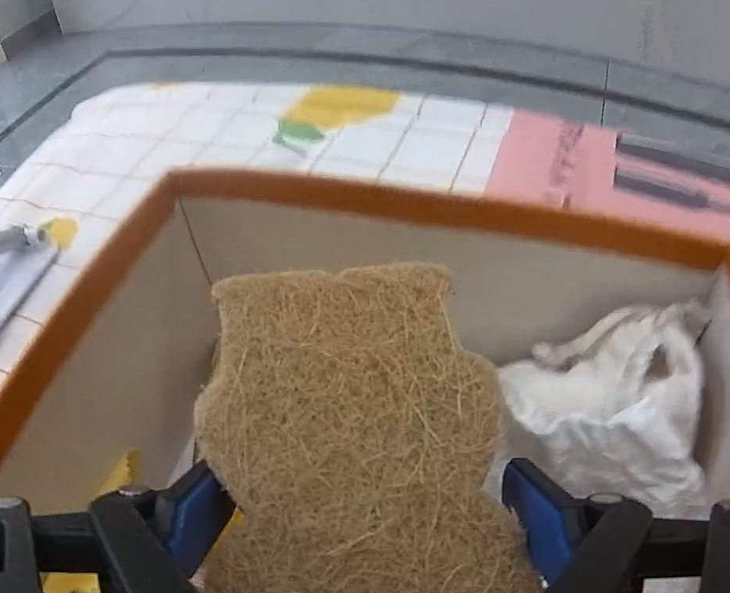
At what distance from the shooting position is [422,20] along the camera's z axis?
1514mm

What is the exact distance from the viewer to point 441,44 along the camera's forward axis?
1484 millimetres

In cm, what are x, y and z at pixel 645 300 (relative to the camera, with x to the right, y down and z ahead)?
(9.8, 0.0, 19.1)

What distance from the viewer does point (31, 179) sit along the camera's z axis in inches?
17.85

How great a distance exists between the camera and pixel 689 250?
6.86 inches

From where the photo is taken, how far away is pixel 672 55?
1280 millimetres

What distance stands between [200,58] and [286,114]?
132.0cm

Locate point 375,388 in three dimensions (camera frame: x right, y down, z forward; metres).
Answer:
(0.002, 0.019, 0.119)

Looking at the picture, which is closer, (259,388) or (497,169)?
(259,388)

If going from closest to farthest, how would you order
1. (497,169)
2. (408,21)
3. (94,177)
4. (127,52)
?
(497,169) < (94,177) < (408,21) < (127,52)

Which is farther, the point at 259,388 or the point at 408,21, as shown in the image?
the point at 408,21

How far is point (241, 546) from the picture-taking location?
105 millimetres

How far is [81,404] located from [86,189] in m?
0.291

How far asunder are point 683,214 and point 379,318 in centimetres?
30.4

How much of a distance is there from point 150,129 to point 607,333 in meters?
0.421

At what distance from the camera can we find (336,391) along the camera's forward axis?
11.9 cm

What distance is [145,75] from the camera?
1.560 m

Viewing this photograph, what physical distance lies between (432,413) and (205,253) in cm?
15.8

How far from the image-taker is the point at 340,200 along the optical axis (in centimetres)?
20.8

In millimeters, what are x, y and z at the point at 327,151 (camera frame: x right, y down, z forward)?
(-27, -105, 418)

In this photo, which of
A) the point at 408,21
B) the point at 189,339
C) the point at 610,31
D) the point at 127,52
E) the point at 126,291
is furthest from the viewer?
the point at 127,52

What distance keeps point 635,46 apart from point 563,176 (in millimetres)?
1237
